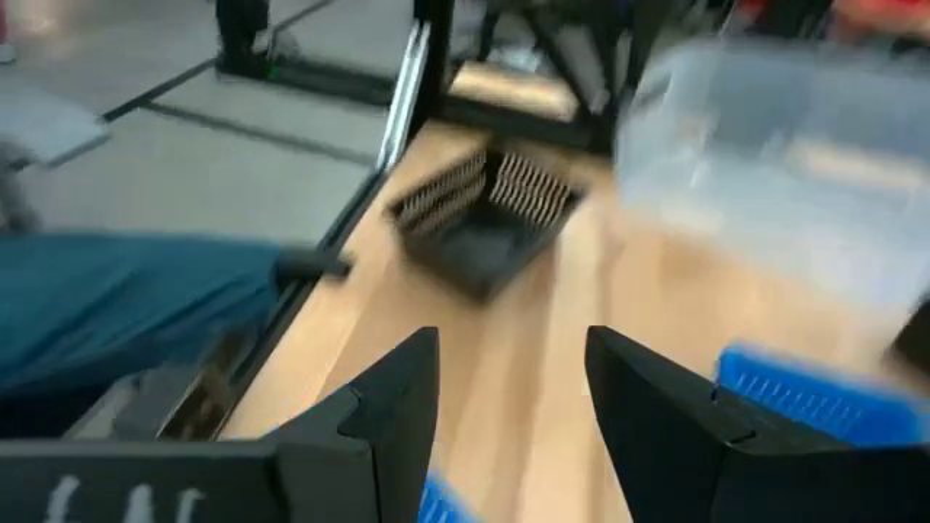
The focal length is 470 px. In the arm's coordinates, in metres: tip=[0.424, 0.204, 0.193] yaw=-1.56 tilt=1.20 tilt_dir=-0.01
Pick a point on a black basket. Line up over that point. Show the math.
Black basket: pixel (480, 218)
Going straight down, the gripper lands: below the picture
Offset right in the picture ≈ 0.011 m
Offset up in the picture ≈ 0.296 m
Picture right, in the arm's axes = (cos(yaw), sin(yaw)) = (cos(-1.56), sin(-1.56)) = (0.011, -1.000)
Picture up, in the arm's axes = (-sin(yaw), cos(yaw)) = (1.000, 0.011)
Move = offset right · picture right + offset up · picture up = 0.011 · (0.011, -1.000) + 0.296 · (1.000, 0.011) = (0.296, -0.008) m
New position = tip + move = (0.424, 0.204) + (0.296, -0.008) = (0.720, 0.196) m
Length of the move = √(0.296² + (-0.008)²) = 0.296 m
Lined up before moving (within 0.02 m)? 0.296 ≥ 0.02, so no
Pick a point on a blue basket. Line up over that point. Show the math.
Blue basket: pixel (874, 419)
Going straight down, the gripper lands: below the picture
Offset right in the picture ≈ 0.244 m
Offset up in the picture ≈ 0.077 m
Picture right, in the arm's axes = (cos(yaw), sin(yaw)) = (cos(-1.56), sin(-1.56)) = (0.011, -1.000)
Picture up, in the arm's axes = (-sin(yaw), cos(yaw)) = (1.000, 0.011)
Move = offset right · picture right + offset up · picture up = 0.244 · (0.011, -1.000) + 0.077 · (1.000, 0.011) = (0.080, -0.243) m
New position = tip + move = (0.424, 0.204) + (0.080, -0.243) = (0.504, -0.039) m
Length of the move = √(0.080² + (-0.243)²) = 0.256 m
Lined up before moving (within 0.02 m)? 0.256 ≥ 0.02, so no
